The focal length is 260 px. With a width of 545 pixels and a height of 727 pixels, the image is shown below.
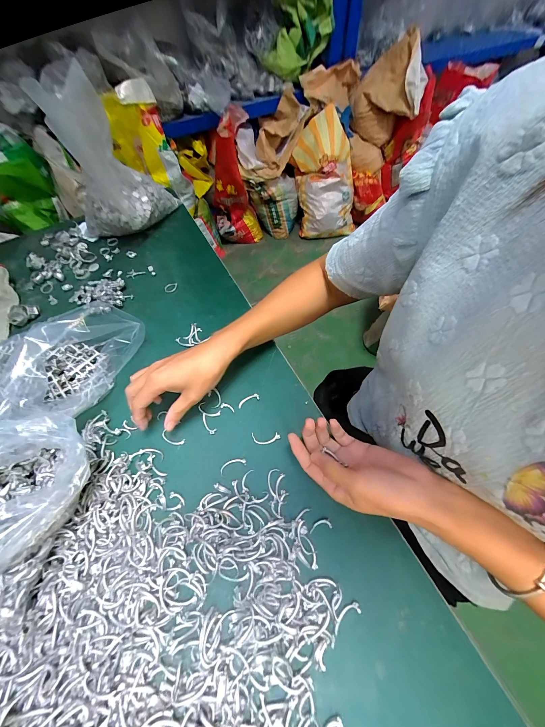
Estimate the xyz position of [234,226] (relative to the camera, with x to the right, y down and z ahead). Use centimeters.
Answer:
(-23.4, -84.3, 161.3)

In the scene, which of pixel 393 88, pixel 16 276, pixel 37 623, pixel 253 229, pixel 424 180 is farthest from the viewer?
pixel 253 229

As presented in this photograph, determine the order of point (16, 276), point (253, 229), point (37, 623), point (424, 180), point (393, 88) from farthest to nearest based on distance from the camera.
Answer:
point (253, 229), point (393, 88), point (16, 276), point (37, 623), point (424, 180)

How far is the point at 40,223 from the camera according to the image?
111.4 centimetres

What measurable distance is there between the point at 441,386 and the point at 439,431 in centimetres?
4.1

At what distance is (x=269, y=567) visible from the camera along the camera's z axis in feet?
0.84

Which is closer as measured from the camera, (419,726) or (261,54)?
(419,726)

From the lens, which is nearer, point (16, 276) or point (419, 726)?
point (419, 726)

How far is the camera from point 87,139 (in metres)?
0.39

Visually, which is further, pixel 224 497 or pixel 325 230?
pixel 325 230

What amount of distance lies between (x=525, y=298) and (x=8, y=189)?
1.59m

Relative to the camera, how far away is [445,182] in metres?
0.19

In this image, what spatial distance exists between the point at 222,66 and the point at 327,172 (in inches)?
25.82

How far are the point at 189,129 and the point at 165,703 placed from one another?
76.62 inches

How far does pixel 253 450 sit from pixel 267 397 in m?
0.07

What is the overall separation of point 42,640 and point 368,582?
297mm

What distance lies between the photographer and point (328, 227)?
1626mm

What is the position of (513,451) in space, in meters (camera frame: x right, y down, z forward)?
(0.167, 0.061, 0.181)

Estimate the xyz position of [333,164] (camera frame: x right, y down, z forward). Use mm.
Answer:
(337, -1093, 1441)

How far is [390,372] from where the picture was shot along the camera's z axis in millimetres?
286

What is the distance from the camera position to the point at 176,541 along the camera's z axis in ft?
0.88

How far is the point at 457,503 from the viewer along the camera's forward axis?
0.729 feet

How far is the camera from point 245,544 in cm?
26.7
